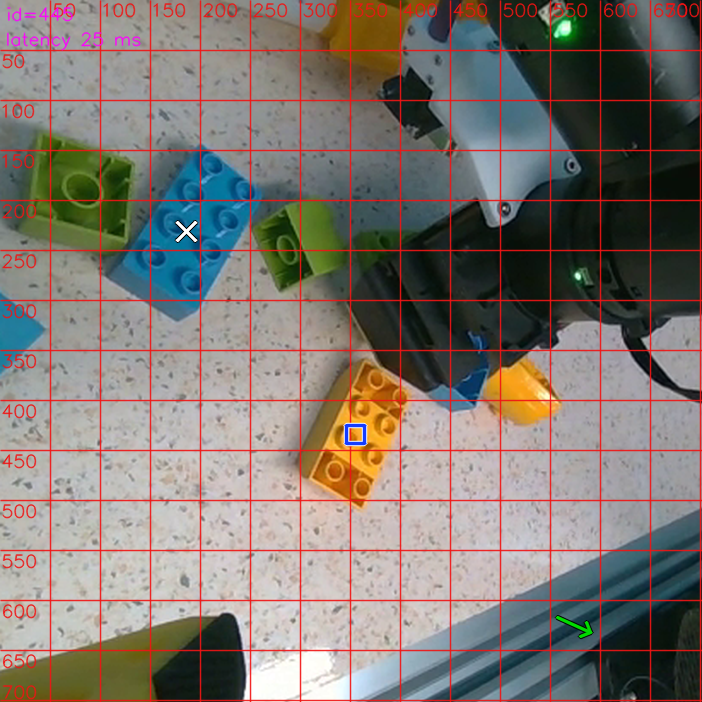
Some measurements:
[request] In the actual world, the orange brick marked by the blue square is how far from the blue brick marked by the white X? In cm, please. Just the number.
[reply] 10.8
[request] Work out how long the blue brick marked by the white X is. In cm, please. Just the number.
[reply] 6.6
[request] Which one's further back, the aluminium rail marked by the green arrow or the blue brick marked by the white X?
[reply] aluminium rail
